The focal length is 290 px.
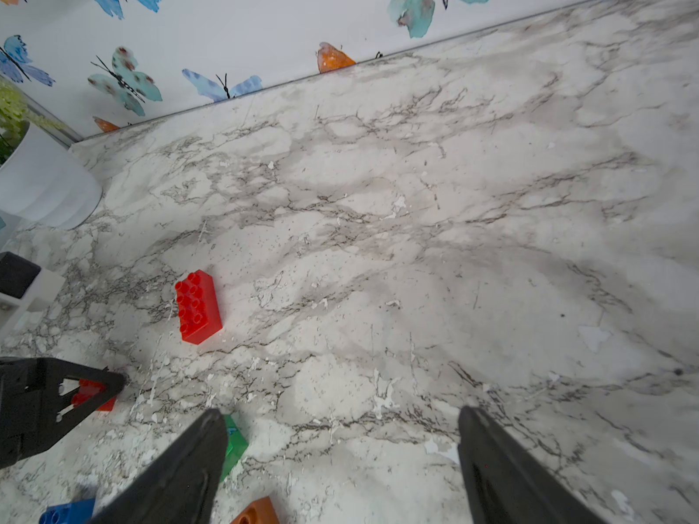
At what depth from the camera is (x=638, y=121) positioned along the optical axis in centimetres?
24.2

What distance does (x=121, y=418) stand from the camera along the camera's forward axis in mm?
279

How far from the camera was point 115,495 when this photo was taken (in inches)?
9.75

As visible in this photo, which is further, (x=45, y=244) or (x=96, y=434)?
(x=45, y=244)

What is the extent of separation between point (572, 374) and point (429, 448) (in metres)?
0.098

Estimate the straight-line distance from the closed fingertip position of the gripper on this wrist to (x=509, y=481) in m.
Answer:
0.048

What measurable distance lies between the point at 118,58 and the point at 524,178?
2.072 feet

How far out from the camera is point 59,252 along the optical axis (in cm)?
44.7

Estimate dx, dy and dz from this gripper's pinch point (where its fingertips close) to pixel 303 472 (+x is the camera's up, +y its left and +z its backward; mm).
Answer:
(-91, 29, -115)

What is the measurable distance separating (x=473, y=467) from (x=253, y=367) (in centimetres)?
20.7

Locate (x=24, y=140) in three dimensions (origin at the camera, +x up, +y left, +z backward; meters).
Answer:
(0.151, 0.436, -0.370)

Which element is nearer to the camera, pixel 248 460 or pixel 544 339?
pixel 544 339

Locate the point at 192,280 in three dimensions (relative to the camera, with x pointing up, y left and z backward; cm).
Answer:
(-1.7, 16.1, -29.3)

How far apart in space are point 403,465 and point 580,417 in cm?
10.8

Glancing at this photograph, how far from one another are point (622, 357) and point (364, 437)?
16.7 cm

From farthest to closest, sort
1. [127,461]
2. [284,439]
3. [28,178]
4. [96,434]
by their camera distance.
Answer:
[28,178] > [96,434] > [127,461] > [284,439]

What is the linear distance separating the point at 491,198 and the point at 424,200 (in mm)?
55

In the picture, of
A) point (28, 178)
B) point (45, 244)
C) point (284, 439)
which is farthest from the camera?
point (45, 244)

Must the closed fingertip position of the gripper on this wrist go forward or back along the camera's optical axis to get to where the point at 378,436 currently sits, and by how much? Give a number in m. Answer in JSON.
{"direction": "forward", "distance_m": 0.110}

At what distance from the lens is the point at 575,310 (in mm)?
202

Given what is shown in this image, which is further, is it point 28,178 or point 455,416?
point 28,178

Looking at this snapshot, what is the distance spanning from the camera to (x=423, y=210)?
10.61 inches

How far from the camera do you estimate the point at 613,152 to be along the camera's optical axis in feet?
0.781

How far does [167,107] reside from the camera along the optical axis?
0.544 m

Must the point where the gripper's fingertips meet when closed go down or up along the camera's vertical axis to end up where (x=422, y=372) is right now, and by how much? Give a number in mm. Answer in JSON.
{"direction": "down", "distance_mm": 24}

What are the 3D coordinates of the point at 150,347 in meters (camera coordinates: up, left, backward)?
(-0.086, 0.216, -0.306)

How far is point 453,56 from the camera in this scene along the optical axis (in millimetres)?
342
